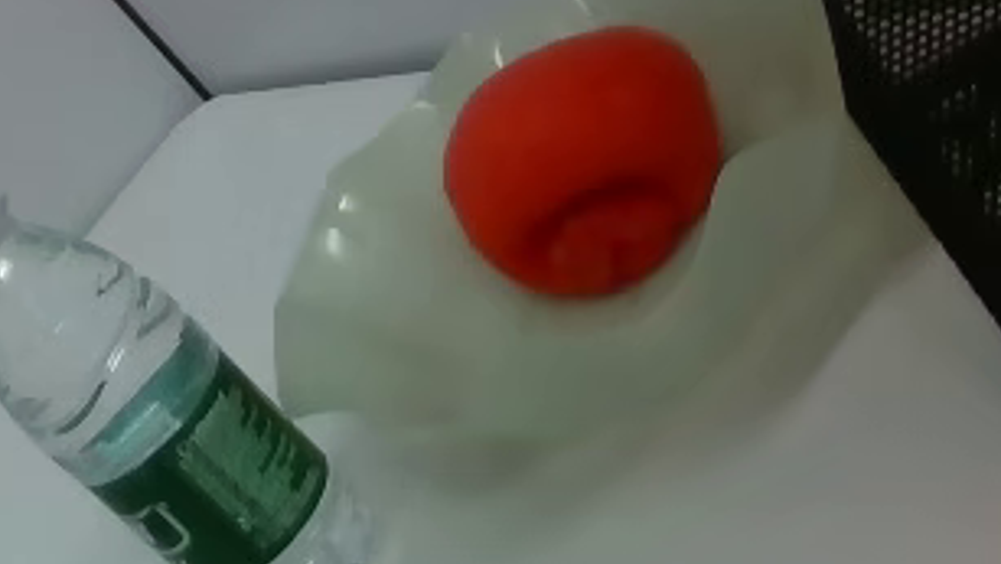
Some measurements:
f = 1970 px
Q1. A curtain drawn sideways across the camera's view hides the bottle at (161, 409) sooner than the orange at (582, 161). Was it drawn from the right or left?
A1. Left.

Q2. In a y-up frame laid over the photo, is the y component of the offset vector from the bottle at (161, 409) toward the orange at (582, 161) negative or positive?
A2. Positive.

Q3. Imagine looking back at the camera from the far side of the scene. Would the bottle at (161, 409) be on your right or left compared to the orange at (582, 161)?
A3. Right.

